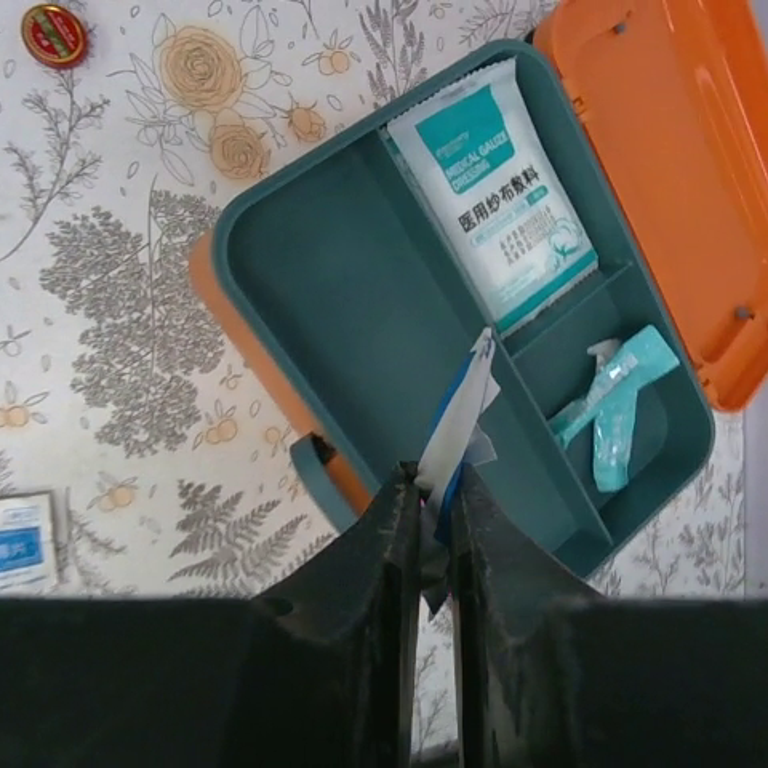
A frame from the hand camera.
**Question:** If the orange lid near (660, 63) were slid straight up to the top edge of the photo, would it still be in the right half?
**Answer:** Yes.

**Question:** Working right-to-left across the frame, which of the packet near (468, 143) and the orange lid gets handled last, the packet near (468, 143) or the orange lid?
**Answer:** The packet.

